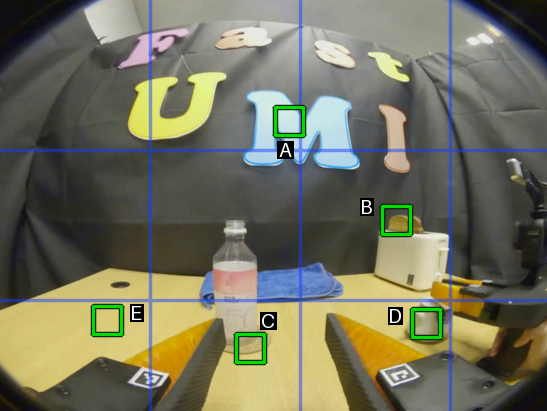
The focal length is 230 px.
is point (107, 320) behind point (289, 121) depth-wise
No.
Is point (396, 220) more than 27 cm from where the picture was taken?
Yes.
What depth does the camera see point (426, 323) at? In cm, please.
23.3 cm.
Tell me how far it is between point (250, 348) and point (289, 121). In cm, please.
69.2 cm.
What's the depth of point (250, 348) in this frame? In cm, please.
26.5 cm.
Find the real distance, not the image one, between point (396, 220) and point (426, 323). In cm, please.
42.8 cm.
